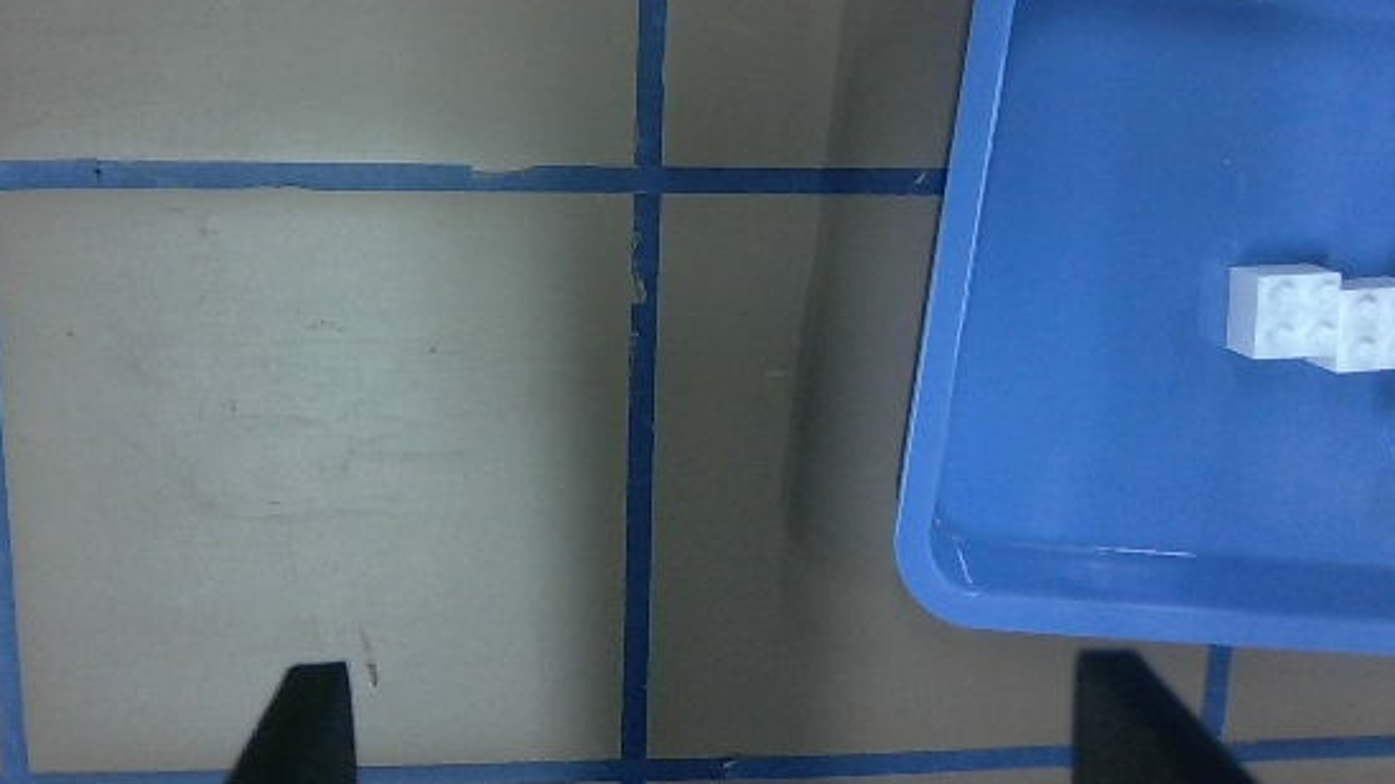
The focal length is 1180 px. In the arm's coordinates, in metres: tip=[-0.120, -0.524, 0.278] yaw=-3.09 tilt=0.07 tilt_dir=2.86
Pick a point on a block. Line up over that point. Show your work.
Block: at (1281, 304)
Going straight down, the gripper lands at: (598, 311)
Gap right in the image ≈ 0.251 m
Gap up in the image ≈ -0.002 m
Image right, in the arm's axes = (cos(yaw), sin(yaw)) = (cos(-3.09), sin(-3.09)) = (-0.999, -0.052)
Image up, in the arm's axes = (-sin(yaw), cos(yaw)) = (0.052, -0.999)
Move = gap right × image right + gap up × image up = 0.251 × (-0.999, -0.052) + (-0.002) × (0.052, -0.999) = (-0.251, -0.011) m
Target = tip + move = (-0.120, -0.524) + (-0.251, -0.011) = (-0.371, -0.535) m
Length of the move = √((-0.251)² + (-0.011)²) = 0.251 m
Lined up to begin with (within 0.02 m)? 0.251 ≥ 0.02, so no
